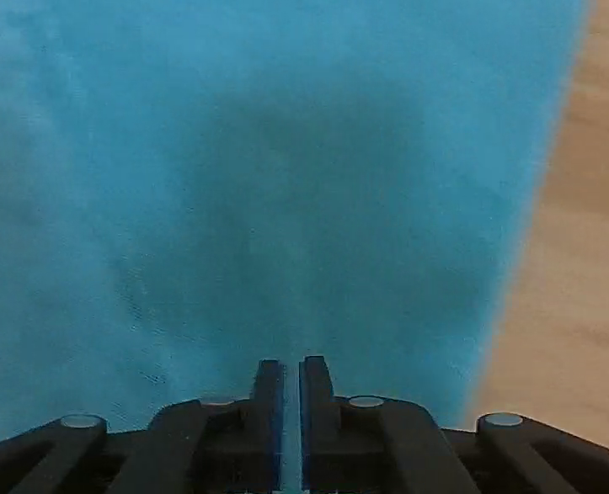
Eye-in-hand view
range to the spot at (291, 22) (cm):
28.4
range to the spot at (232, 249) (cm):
24.4
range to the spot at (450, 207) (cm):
24.5
